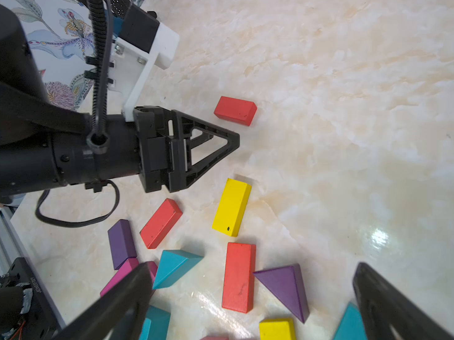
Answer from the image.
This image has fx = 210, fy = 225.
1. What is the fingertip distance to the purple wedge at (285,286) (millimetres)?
About 108 millimetres.
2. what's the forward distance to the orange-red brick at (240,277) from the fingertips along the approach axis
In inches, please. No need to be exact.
Approximately 3 inches.
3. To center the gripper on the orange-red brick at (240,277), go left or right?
For the orange-red brick at (240,277), it's left.
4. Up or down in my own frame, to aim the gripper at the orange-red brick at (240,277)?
You'd move down.
